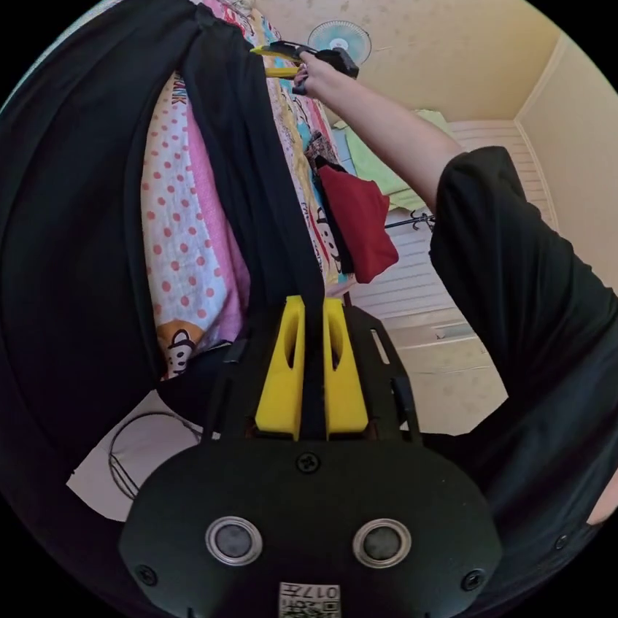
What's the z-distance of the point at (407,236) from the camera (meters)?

2.235 meters.

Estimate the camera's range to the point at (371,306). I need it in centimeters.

286.6 centimeters.

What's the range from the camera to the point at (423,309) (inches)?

99.9 inches.

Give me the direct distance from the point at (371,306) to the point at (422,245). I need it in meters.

1.107 meters.

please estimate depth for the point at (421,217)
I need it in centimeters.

199.8 centimeters.

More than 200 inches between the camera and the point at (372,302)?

No.

